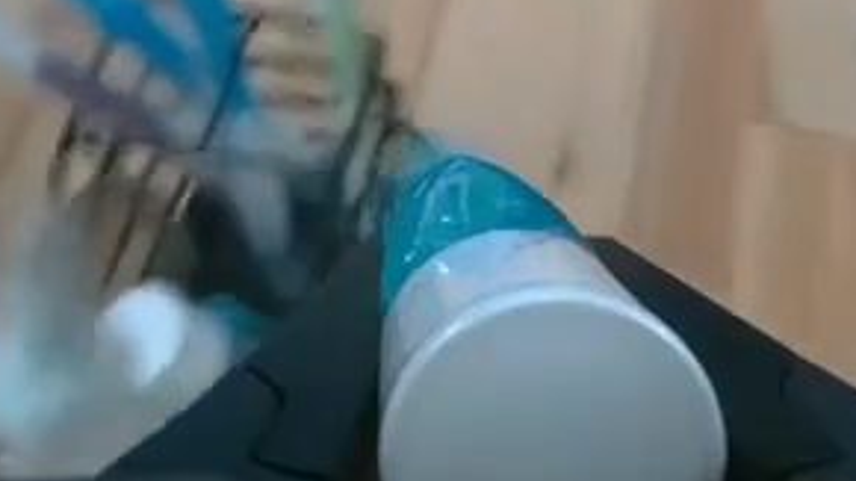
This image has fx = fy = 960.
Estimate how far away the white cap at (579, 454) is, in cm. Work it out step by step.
Physical size ≈ 2.3 cm
Opposite edges: (382, 454), (724, 454)
Size in the image = 724 - 382 = 342 px
Depth = focal length * physical size / size in the image = 960 * 2.3 / 342 = 6.5 cm
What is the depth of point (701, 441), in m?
0.064
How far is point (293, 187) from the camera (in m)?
0.243
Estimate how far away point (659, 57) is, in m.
0.335
